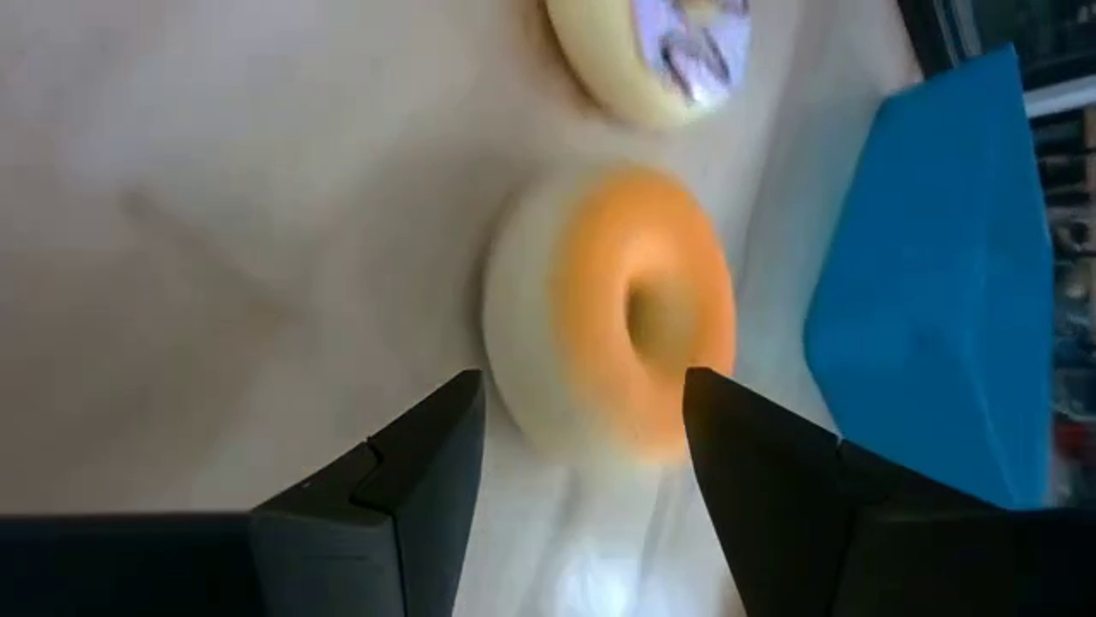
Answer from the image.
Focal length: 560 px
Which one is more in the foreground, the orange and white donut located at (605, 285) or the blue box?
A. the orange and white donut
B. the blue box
A
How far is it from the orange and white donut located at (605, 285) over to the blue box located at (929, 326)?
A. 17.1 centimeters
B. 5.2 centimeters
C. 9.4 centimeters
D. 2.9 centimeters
A
